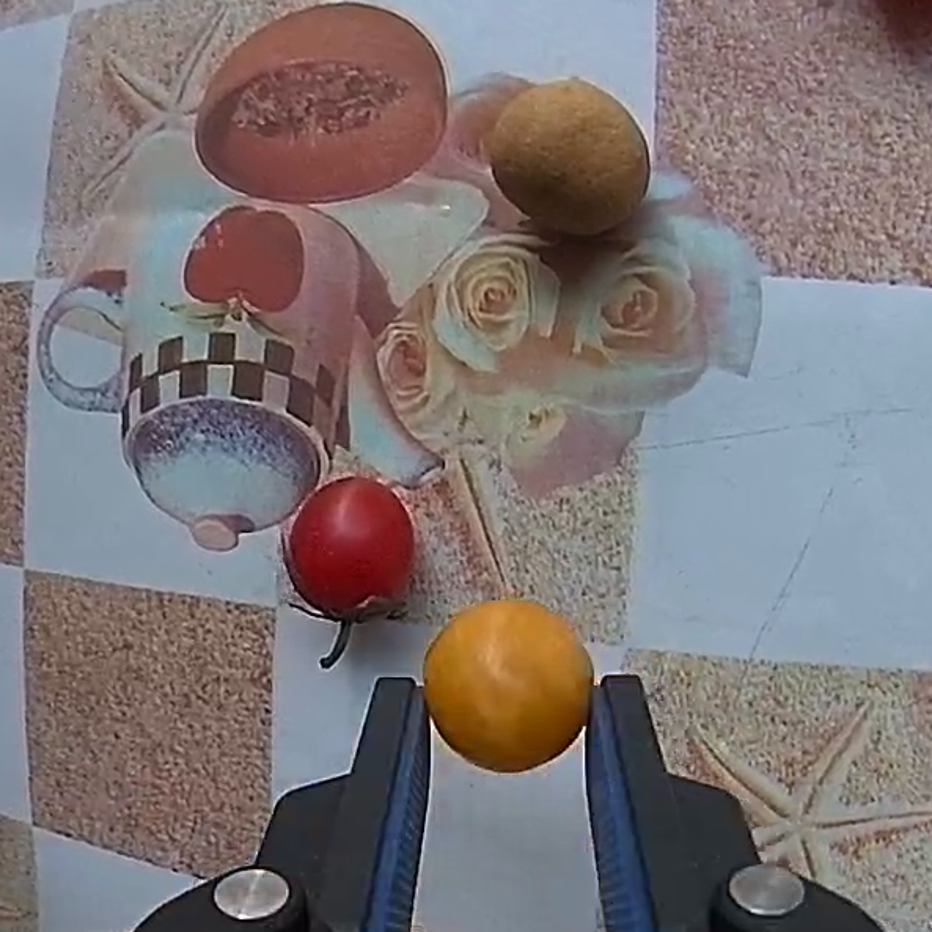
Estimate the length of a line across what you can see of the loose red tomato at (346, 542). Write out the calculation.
Actual span ≈ 2.4 cm
Opposite edges: (322, 485), (378, 616)
Span in the image = √((378 - 322)² + (616 - 485)²) = 142 px
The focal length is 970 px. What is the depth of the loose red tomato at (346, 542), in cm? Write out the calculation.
Distance from the camera = focal length · actual span / span in the image = 970 · 2.4 / 142 = 16.4 cm
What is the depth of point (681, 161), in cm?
15.8
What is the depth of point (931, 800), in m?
0.148
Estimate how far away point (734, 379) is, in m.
0.156
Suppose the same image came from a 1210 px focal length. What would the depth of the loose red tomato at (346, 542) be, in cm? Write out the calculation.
Distance from the camera = focal length · actual span / span in the image = 1210 · 2.4 / 142 = 20.5 cm
